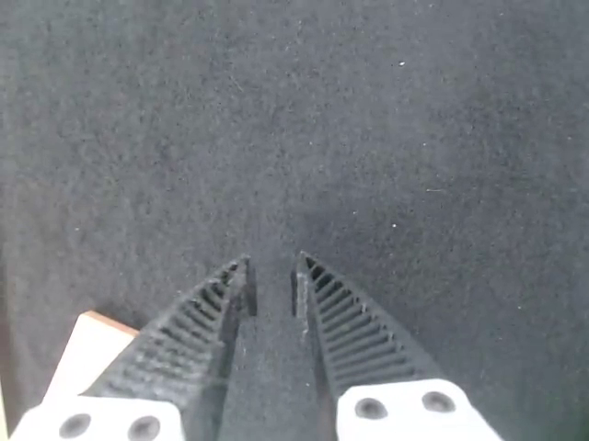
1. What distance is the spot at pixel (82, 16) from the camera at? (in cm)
Maybe 16.3cm.
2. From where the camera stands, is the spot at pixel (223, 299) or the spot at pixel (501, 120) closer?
That would be the spot at pixel (223, 299).
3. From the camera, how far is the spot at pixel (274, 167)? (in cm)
I'd estimate 16.0cm.
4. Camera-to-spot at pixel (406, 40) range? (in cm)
Depth: 16.4cm.
